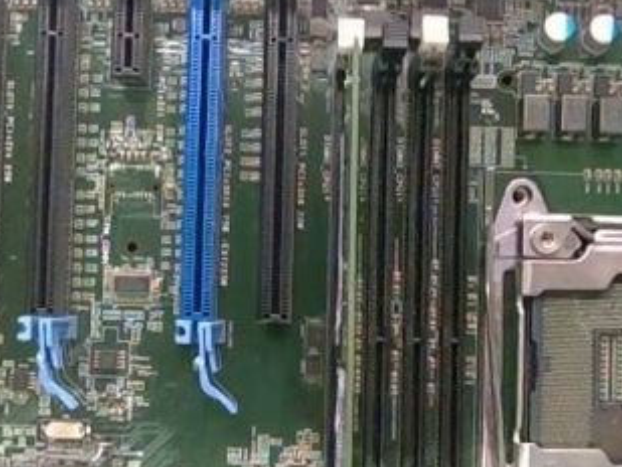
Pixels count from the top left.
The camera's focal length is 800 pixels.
Q: Camera-to-ram at (349,282) range? Roughly is fine.
A: The distance from the camera to the ram at (349,282) is 20cm.
Q: Using depth, how far is the spot at pixel (423,73) from the spot at pixel (184,439)? Roughly is fine.
A: Measured point to point, the spot at pixel (423,73) and the spot at pixel (184,439) are 12cm apart.
Q: Camera-to-spot at pixel (149,355) range? Roughly is fine.
A: The range from the camera to the spot at pixel (149,355) is 22cm.
Q: What's the depth to the spot at pixel (423,73)? Roughly is fine.
A: Measured from the camera, the spot at pixel (423,73) is 22cm away.
Q: how far between the spot at pixel (230,375) and the spot at pixel (149,355)
Roughly is fine.
A: The distance of the spot at pixel (230,375) from the spot at pixel (149,355) is about 2cm.
Q: Tell me the distance from the viewpoint to the spot at pixel (230,375). Roughly is fine.
A: The camera sees the spot at pixel (230,375) at a depth of 22cm.
